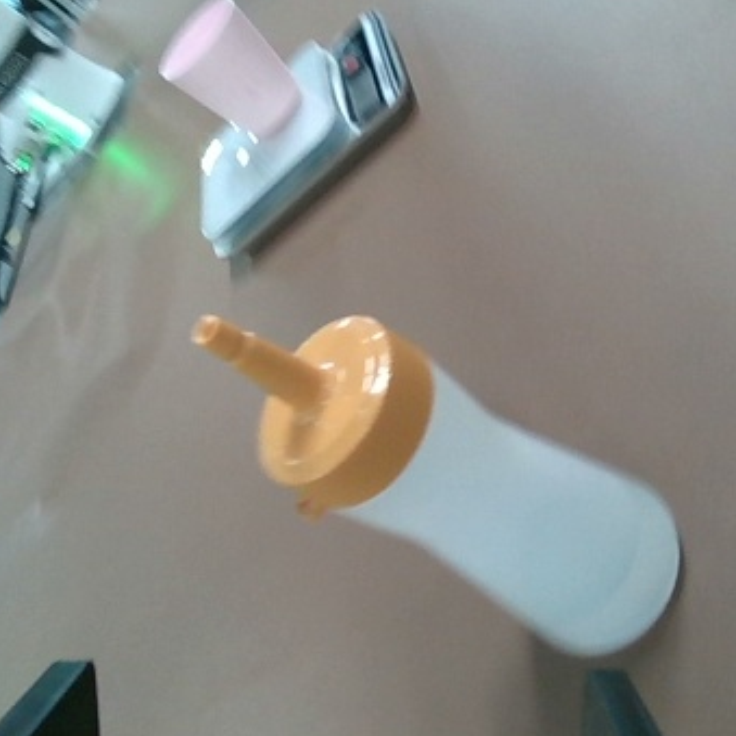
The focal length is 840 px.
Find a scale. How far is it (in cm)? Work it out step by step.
Pixel: (259, 185)
Edges: (202, 218), (396, 46)
Apparent span = sqrt((396 - 202)**2 + (218 - 46)**2) = 259 px
Actual span ~ 20.1 cm
Depth = focal length * actual span / apparent span = 840 * 20.1 / 259 = 65.2 cm
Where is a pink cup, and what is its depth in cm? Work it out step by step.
Pixel: (216, 59)
Edges: (181, 26), (297, 106)
Apparent span = sqrt((297 - 181)**2 + (106 - 26)**2) = 141 px
Actual span ~ 10.8 cm
Depth = focal length * actual span / apparent span = 840 * 10.8 / 141 = 64.3 cm
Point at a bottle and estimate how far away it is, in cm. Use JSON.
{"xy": [381, 441], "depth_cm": 21.8}
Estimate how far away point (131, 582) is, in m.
0.566
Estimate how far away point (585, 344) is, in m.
0.393
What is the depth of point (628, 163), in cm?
42.8
